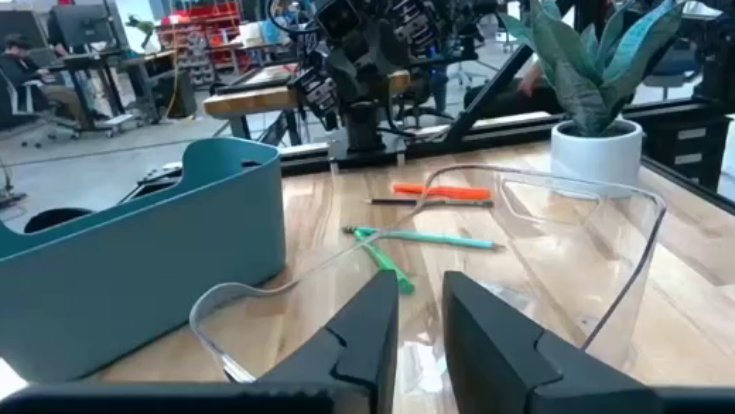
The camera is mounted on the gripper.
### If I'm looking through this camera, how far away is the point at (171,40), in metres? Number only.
4.768

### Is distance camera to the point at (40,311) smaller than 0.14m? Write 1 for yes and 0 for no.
0

